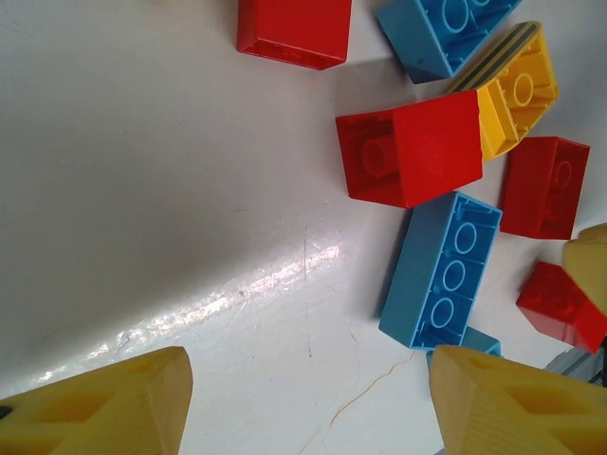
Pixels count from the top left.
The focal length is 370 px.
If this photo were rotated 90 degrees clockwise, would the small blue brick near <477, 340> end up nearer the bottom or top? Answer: bottom
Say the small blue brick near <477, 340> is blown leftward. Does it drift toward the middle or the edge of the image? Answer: the middle
